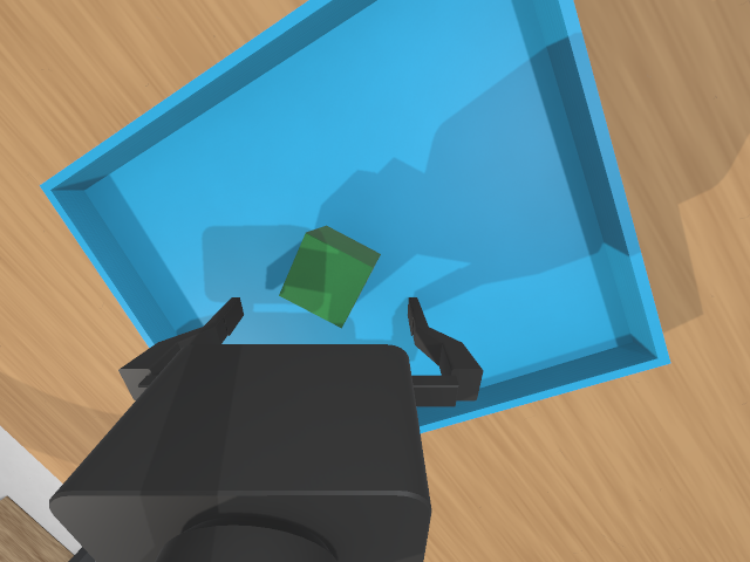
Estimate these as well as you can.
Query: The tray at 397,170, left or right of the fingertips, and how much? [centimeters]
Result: 4.1 cm right.
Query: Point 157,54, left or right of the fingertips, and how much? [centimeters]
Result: 8.6 cm left.
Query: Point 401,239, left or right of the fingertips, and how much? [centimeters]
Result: 4.3 cm right.
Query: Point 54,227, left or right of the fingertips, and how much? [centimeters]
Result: 17.9 cm left.
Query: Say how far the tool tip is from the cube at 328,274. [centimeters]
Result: 3.9 cm.
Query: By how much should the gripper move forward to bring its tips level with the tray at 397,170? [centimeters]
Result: 1.7 cm.
